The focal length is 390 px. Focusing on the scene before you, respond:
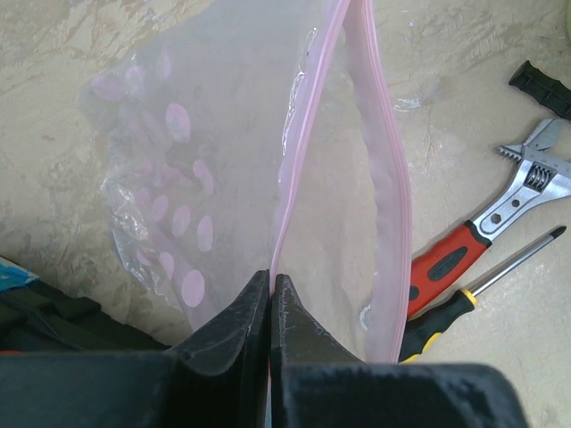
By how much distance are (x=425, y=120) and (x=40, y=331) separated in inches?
14.12

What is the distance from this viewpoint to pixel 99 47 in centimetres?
39.4

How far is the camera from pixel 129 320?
398 mm

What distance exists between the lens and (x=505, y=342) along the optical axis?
338 mm

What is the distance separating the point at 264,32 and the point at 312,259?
21.6 cm

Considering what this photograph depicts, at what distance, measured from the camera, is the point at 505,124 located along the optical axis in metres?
0.332

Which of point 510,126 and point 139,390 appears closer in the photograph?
point 139,390

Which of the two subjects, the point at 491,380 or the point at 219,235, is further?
the point at 219,235

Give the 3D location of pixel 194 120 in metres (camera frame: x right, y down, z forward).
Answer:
(-0.086, -0.088, 0.366)

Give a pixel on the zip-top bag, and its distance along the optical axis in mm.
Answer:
(195, 152), 367 mm

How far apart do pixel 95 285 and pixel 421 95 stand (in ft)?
1.225

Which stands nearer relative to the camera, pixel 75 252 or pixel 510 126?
pixel 510 126

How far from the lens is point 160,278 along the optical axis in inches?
15.18

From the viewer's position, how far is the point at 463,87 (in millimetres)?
337

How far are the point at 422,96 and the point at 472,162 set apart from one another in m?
0.074

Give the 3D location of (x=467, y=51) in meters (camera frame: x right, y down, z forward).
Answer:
(0.161, -0.144, 0.335)

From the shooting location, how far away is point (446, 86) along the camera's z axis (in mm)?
339

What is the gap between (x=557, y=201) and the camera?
12.87 inches
